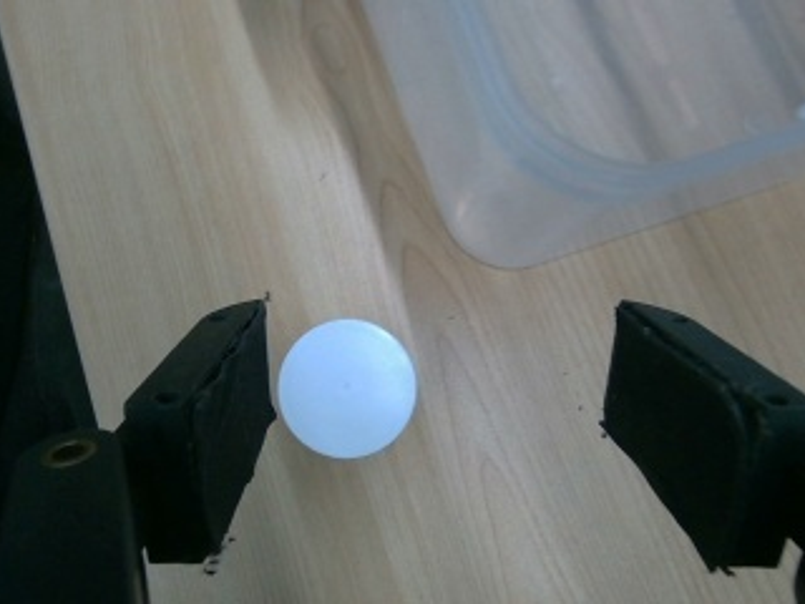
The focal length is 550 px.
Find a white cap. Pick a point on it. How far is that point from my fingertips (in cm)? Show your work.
Where the fingertips would meet: pixel (434, 333), depth ≈ 11.2 cm
White cap: pixel (348, 386), depth ≈ 15.7 cm
Ahead = object depth − fingertip depth = 15.7 − 11.2 = 4.5 cm
Right of the fingertips ≈ -2.1 cm
Down from the fingertips ≈ 1.8 cm
Total distance = √(ahead² + right² + down²) = √(4.5² + (-2.1)² + 1.8²) = 5.3 cm
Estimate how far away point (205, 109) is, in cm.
22.9
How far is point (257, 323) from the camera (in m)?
0.096
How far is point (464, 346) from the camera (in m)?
0.216
